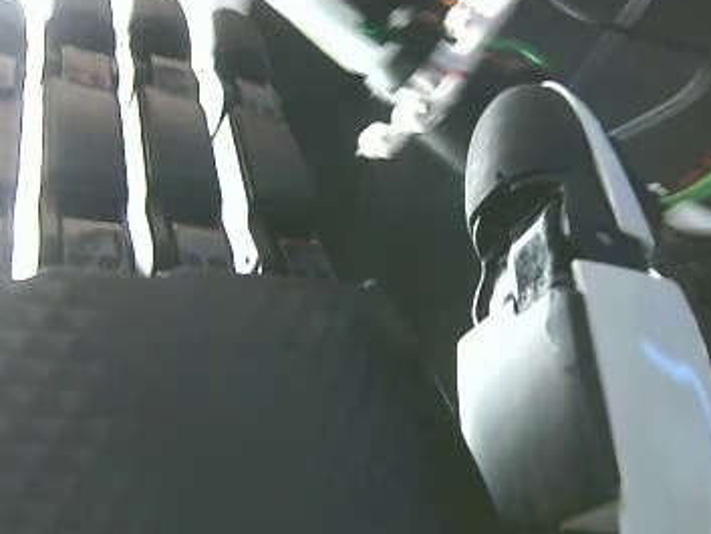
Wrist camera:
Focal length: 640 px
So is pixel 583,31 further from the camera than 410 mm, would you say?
Yes.

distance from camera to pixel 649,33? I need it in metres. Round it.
0.73 m.

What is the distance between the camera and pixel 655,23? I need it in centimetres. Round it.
72 cm.

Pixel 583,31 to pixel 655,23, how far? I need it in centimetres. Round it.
8 cm.

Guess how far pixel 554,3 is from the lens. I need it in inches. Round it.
28 in.

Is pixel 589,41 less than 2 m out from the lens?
Yes.

